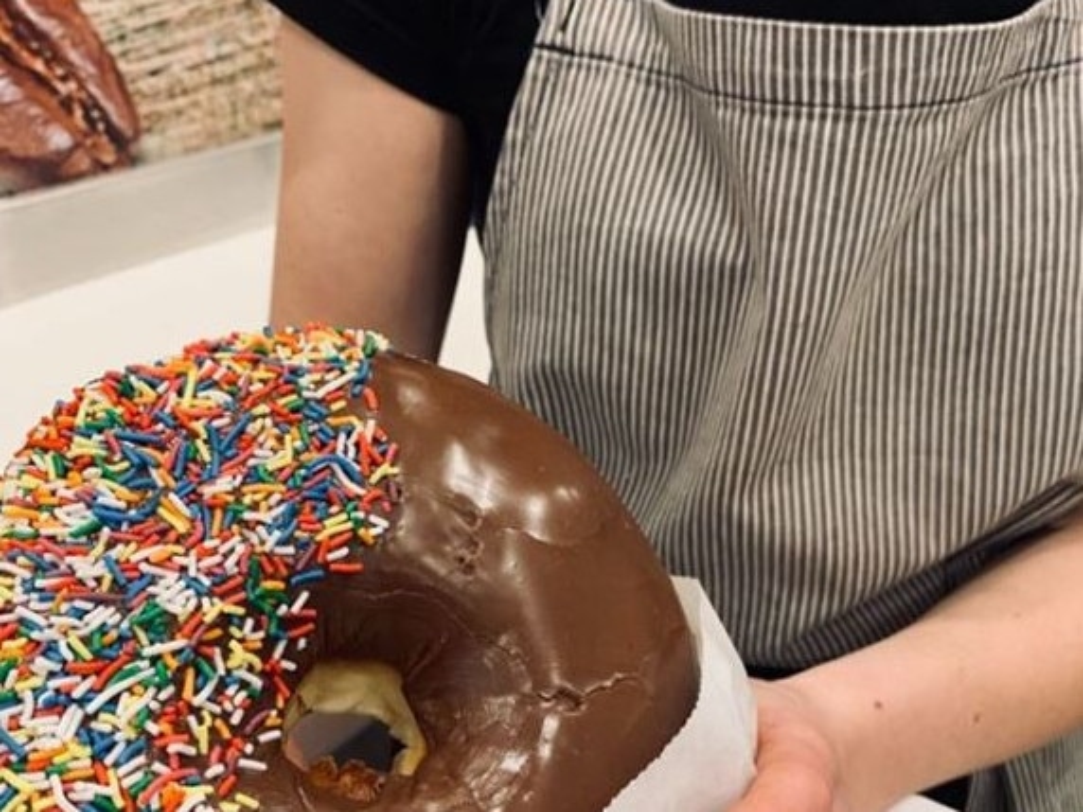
depth of the chocolate glazed donut at (502, 616) (cm): 70.5
